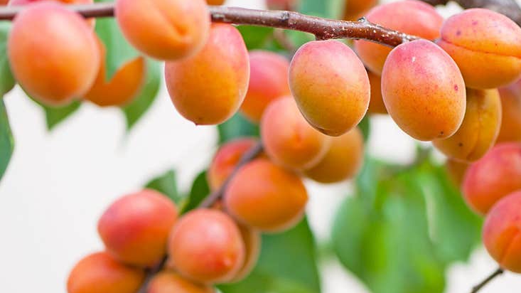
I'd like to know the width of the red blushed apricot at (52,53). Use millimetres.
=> 42mm or so.
